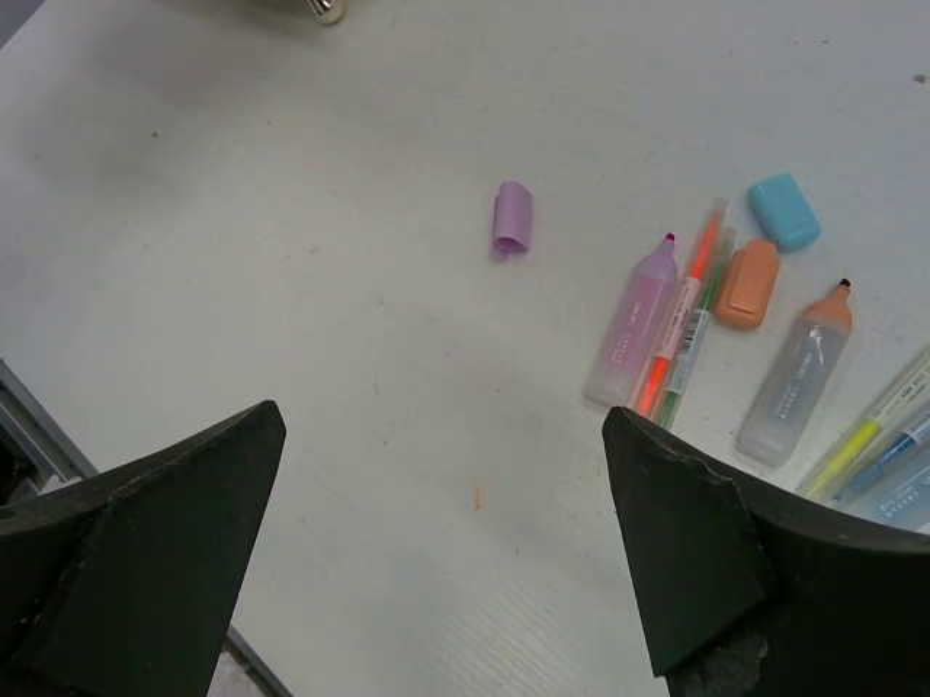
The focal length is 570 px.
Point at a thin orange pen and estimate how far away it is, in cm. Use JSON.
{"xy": [666, 347], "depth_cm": 30.0}
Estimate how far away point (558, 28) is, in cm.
39.2
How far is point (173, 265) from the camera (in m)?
0.413
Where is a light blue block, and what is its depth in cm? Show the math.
Pixel: (789, 224)
Edges: (766, 180), (802, 247)
Size in pixels = sqrt((802 - 766)^2 + (247 - 180)^2) = 76 px
Physical size: about 4.2 cm
Distance = focal length * physical size / size in pixels = 570 * 4.2 / 76 = 31.5 cm
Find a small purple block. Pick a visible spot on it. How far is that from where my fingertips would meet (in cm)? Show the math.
Where the fingertips would meet: pixel (441, 420), depth: about 14.9 cm
Small purple block: pixel (515, 202), depth: about 33.7 cm
Ahead = object depth - fingertip depth = 33.7 - 14.9 = 18.8 cm
Right of the fingertips: about 3.6 cm
Down from the fingertips: about -10.8 cm
Distance = sqrt(ahead^2 + right^2 + down^2) = sqrt(18.8^2 + 3.6^2 + (-10.8)^2) = 22.0 cm
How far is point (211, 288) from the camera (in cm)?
39.8
